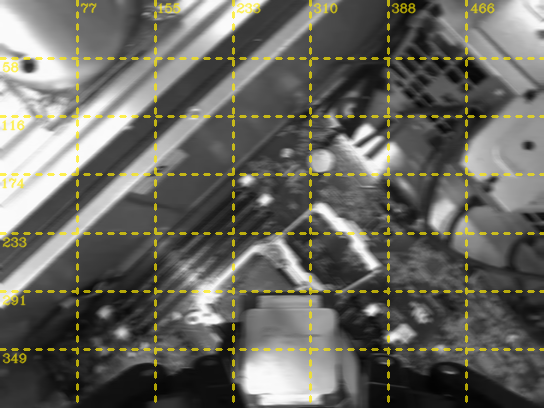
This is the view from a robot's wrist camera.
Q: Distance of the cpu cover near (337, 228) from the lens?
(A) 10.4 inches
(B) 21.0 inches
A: (A) 10.4 inches
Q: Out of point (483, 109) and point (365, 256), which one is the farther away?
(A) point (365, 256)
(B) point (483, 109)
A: (A) point (365, 256)
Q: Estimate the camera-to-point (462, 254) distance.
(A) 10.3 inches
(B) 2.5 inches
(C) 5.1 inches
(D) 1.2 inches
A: (A) 10.3 inches
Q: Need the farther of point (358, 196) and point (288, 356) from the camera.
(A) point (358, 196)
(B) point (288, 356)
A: (A) point (358, 196)
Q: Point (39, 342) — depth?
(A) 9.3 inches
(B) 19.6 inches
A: (A) 9.3 inches
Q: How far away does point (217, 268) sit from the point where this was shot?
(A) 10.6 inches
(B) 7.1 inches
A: (A) 10.6 inches
